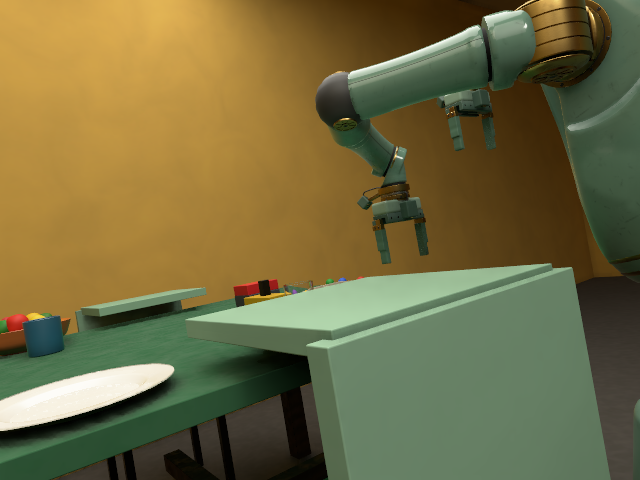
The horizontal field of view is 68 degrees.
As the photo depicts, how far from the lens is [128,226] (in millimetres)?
2628

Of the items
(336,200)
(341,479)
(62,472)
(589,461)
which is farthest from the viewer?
(336,200)

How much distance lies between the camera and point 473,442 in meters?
0.505

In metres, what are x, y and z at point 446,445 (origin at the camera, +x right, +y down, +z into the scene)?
(0.129, 0.210, 0.481)

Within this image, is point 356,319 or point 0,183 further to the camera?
point 0,183

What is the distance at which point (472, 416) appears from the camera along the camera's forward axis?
1.669ft

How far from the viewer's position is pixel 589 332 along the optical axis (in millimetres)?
3288

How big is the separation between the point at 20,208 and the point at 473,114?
222.9cm

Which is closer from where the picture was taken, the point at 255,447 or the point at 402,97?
the point at 402,97

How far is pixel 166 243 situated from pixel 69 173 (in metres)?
0.623

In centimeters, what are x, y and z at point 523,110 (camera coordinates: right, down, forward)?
(223.0, -141.9, 515.2)

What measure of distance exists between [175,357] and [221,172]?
7.328 feet

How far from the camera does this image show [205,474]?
59.72 inches

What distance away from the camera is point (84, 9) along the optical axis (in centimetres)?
262.4

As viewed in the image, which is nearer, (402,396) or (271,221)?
(402,396)

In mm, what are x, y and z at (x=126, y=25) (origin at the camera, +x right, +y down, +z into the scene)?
(-1131, -1254, 2749)

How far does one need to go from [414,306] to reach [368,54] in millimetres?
3740

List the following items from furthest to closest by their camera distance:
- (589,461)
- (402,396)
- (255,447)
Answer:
(255,447) > (589,461) > (402,396)

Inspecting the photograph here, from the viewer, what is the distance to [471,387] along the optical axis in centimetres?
51.3

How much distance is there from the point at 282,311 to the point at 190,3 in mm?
2957

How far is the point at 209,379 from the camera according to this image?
0.665 m

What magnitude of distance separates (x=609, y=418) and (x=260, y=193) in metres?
2.251

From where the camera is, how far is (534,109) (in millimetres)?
5288
